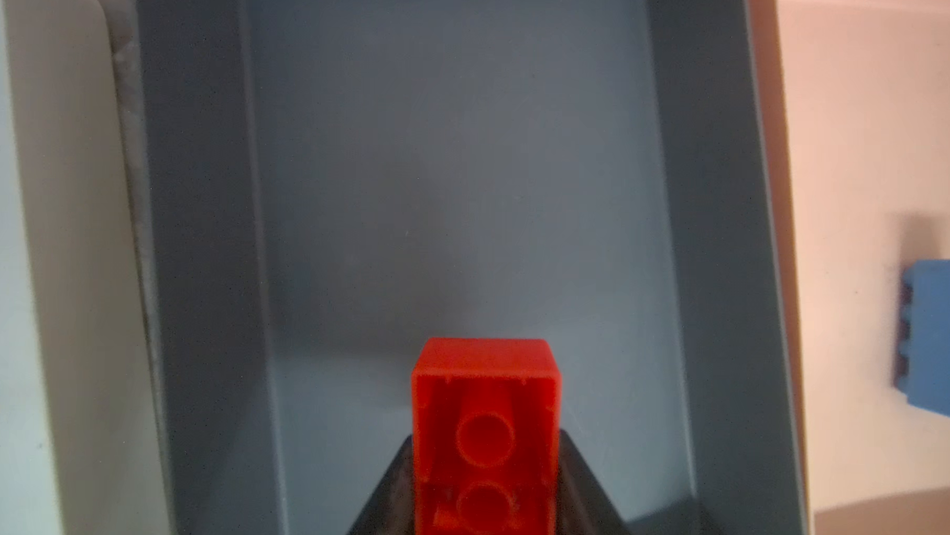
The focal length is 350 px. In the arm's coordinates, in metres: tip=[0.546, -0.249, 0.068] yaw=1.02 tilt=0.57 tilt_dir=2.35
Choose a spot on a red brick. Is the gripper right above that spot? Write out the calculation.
Red brick: at (485, 417)
Going straight down, the gripper lands at: (482, 455)
Offset right in the picture ≈ -0.003 m
Offset up in the picture ≈ 0.017 m
Picture right, in the arm's axes = (cos(yaw), sin(yaw)) = (cos(1.02), sin(1.02)) = (0.523, 0.852)
Picture up, in the arm's axes = (-sin(yaw), cos(yaw)) = (-0.852, 0.523)
Move = offset right × picture right + offset up × picture up = -0.003 × (0.523, 0.852) + 0.017 × (-0.852, 0.523) = (-0.016, 0.006) m
New position = tip + move = (0.546, -0.249) + (-0.016, 0.006) = (0.530, -0.243) m
Distance to move = √((-0.016)² + 0.006²) = 0.017 m
Lined up (within 0.02 m)? 0.017 < 0.02, so yes
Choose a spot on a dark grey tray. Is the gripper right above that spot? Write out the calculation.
Dark grey tray: at (455, 117)
Going straight down, the gripper lands at: (482, 455)
Offset right in the picture ≈ -0.005 m
Offset up in the picture ≈ 0.106 m
Picture right, in the arm's axes = (cos(yaw), sin(yaw)) = (cos(1.02), sin(1.02)) = (0.523, 0.852)
Picture up, in the arm's axes = (-sin(yaw), cos(yaw)) = (-0.852, 0.523)
Move = offset right × picture right + offset up × picture up = -0.005 × (0.523, 0.852) + 0.106 × (-0.852, 0.523) = (-0.093, 0.051) m
New position = tip + move = (0.546, -0.249) + (-0.093, 0.051) = (0.453, -0.198) m
Distance to move = √((-0.093)² + 0.051²) = 0.106 m
Lined up (within 0.02 m)? 0.106 ≥ 0.02, so no
